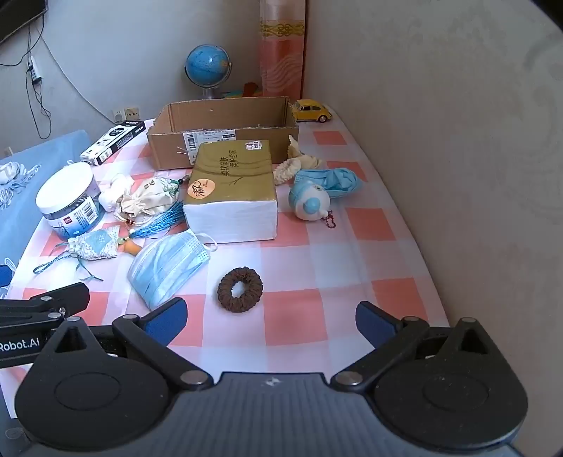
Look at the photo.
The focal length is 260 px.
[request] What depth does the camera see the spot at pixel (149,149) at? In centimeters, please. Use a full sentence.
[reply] The camera sees the spot at pixel (149,149) at a depth of 44.5 cm.
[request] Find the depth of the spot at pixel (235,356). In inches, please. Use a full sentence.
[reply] In camera coordinates, the spot at pixel (235,356) has a depth of 8.2 in.
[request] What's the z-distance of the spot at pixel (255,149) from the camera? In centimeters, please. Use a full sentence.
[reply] In this image, the depth of the spot at pixel (255,149) is roughly 31.5 cm.
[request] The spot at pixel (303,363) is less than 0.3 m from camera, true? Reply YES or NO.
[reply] YES
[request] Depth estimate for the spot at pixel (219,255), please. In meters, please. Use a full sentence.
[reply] The spot at pixel (219,255) sits 0.282 m from the camera.
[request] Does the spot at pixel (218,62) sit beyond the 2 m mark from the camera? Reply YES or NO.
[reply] NO
